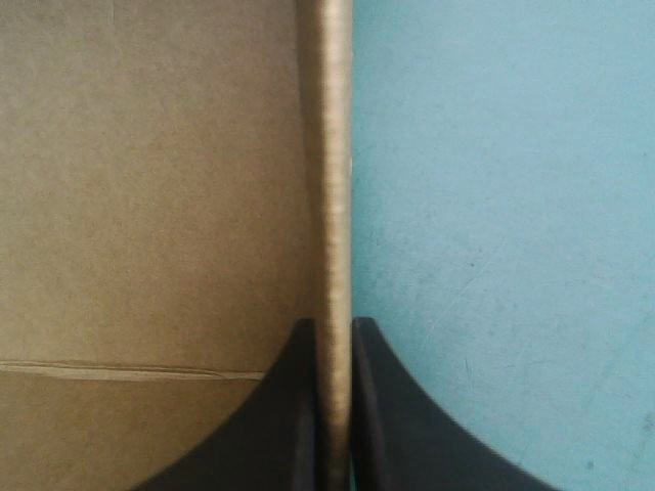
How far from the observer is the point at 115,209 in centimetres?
17.9

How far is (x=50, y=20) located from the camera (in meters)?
0.165

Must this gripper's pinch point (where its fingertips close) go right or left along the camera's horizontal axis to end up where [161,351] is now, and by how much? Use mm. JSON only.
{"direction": "left", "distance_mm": 62}

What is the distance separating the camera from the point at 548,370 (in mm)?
274

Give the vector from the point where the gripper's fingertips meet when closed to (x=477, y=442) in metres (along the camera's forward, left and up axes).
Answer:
(-0.051, -0.020, 0.001)

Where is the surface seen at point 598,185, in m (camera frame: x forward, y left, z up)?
(0.289, -0.154, 0.020)

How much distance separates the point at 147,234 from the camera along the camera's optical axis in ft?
0.587

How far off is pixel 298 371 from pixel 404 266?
0.660 ft

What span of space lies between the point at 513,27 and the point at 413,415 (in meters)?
0.290

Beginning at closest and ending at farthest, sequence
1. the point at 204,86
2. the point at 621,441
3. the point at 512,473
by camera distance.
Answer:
the point at 512,473 < the point at 204,86 < the point at 621,441

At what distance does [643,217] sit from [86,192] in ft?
0.925

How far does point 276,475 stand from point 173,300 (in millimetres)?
129

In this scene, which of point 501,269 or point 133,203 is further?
point 501,269

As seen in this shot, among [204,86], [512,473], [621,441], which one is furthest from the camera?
[621,441]

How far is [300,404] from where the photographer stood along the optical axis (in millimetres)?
82

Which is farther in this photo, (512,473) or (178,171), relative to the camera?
(178,171)

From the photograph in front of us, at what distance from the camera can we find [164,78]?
0.166 metres

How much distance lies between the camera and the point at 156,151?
0.172 meters

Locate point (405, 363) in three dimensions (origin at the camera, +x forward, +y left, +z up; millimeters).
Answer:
(278, -43, -78)

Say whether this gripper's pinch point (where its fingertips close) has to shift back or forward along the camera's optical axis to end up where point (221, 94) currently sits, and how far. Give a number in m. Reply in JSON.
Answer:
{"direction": "forward", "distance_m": 0.043}

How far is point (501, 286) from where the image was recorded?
0.926ft

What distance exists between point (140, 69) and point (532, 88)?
0.228m

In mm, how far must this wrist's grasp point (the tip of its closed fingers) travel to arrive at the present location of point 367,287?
165

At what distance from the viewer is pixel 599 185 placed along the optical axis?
0.289 metres

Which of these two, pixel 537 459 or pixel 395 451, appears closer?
pixel 395 451

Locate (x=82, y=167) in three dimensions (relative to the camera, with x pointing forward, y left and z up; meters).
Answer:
(0.176, 0.085, 0.019)

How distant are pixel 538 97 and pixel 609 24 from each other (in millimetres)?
64
